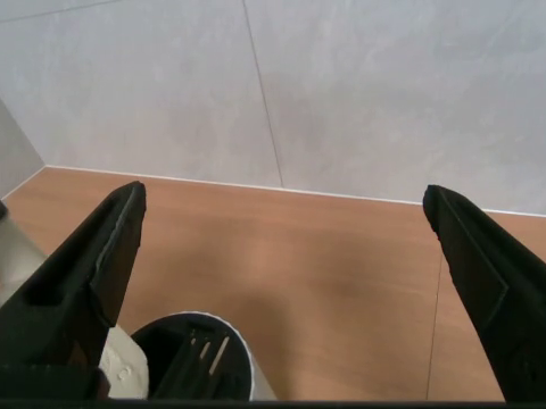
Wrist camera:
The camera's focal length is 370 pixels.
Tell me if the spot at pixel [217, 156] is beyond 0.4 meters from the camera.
yes
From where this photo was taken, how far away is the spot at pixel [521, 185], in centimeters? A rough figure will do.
57 centimeters
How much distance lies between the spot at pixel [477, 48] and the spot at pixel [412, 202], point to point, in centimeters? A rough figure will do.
28 centimeters
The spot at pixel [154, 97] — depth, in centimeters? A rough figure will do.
76 centimeters
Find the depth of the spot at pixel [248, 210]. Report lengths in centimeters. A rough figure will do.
77 centimeters
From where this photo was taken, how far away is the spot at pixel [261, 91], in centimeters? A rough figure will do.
65 centimeters
